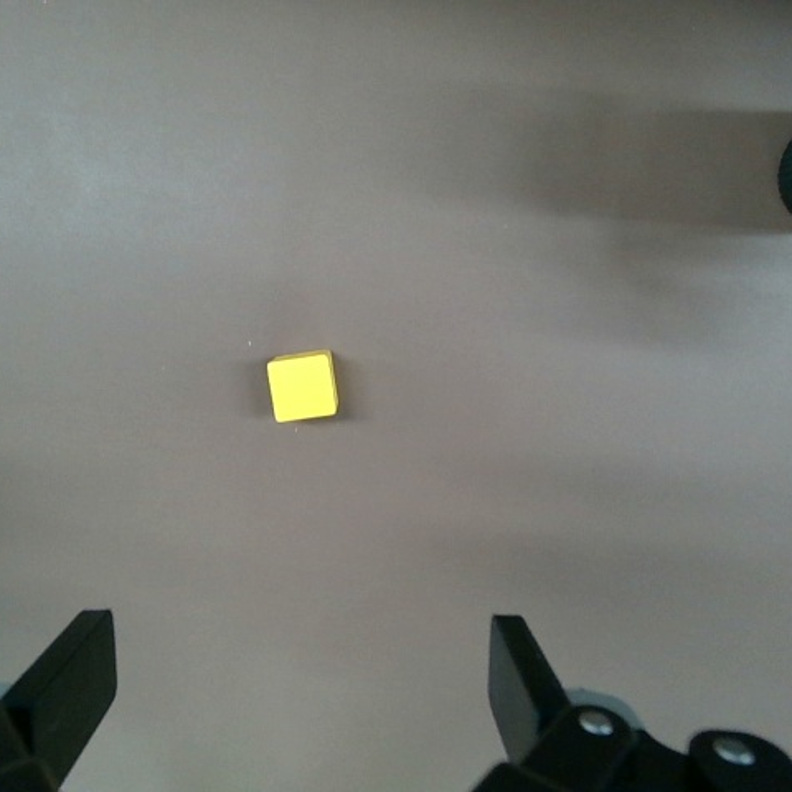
hmm, the yellow block @ (304, 395)... left of my hand or right? -> left
Looking through the gripper camera, what's the vertical distance between the gripper's aim line and the yellow block @ (304, 395)? In cm, please. -> 2 centimetres up.
What's the camera depth reading for the yellow block @ (304, 395)? In cm, please. -> 51 centimetres.
